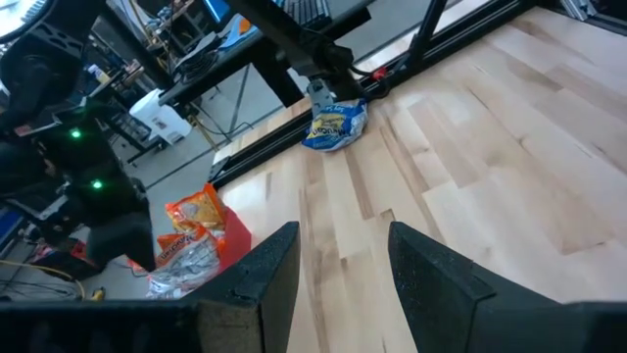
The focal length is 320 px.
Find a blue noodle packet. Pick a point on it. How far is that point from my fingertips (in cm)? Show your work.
Where the fingertips would meet: at (345, 234), depth: about 11.0 cm
Blue noodle packet: at (334, 131), depth: about 58.5 cm
Forward = object depth - fingertip depth = 58.5 - 11.0 = 47.5 cm
Right of the fingertips: about 2.4 cm
Down from the fingertips: about -10.6 cm
Straight-line distance = sqrt(forward^2 + right^2 + down^2) = sqrt(47.5^2 + 2.4^2 + (-10.6)^2) = 48.7 cm
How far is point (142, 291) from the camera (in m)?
2.360
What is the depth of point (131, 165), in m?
4.687
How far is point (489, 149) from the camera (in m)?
0.413
